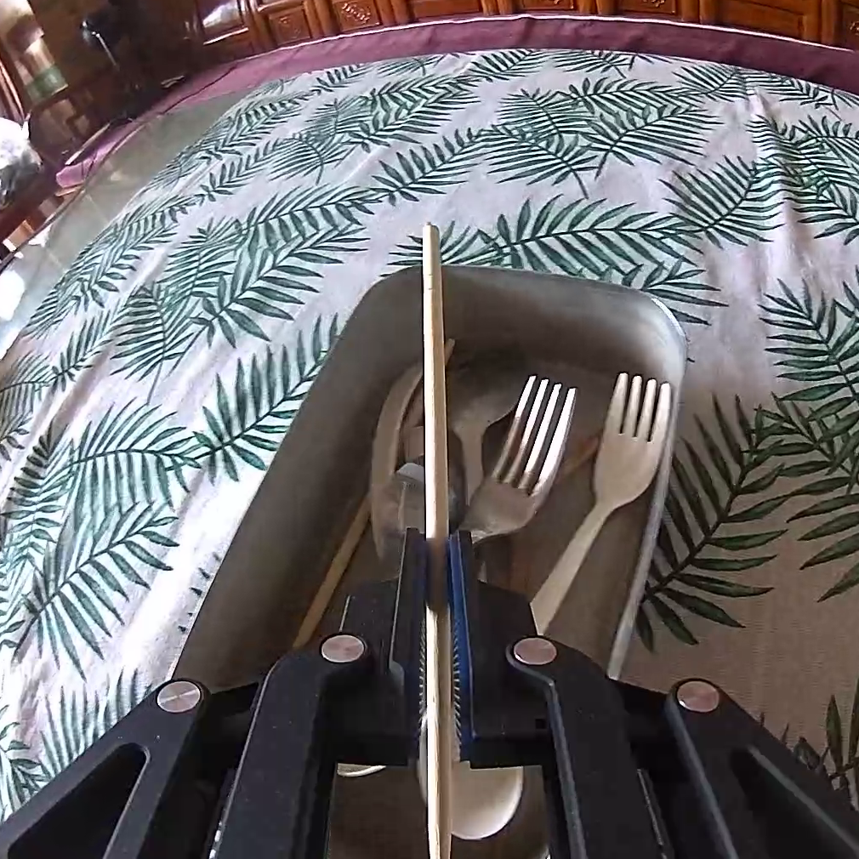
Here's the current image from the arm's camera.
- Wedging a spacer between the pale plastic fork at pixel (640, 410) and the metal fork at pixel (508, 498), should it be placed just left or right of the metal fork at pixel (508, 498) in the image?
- right
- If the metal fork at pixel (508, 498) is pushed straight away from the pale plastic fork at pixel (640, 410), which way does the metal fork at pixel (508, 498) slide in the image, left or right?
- left
